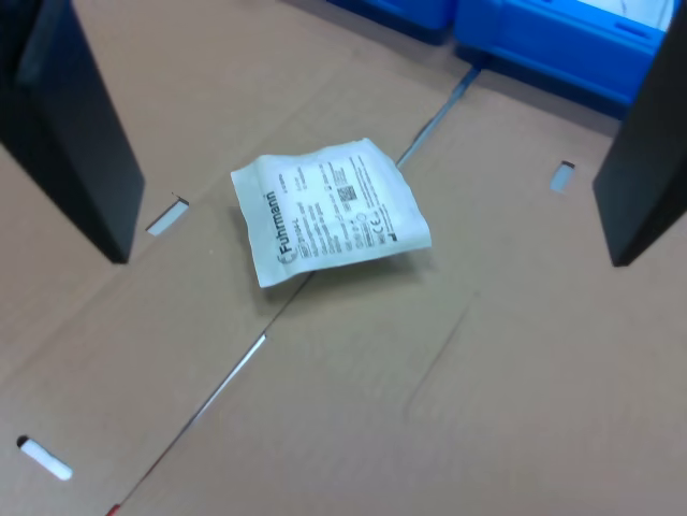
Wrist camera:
> Distance from the packet at pixel [327, 210] to the point at [116, 287]?
approximately 10.6 centimeters
> Distance from the point at [493, 52] to the point at [452, 167]?
approximately 9.6 centimeters
> Distance from the point at [626, 439] to the point at [244, 352]?
approximately 17.2 centimeters
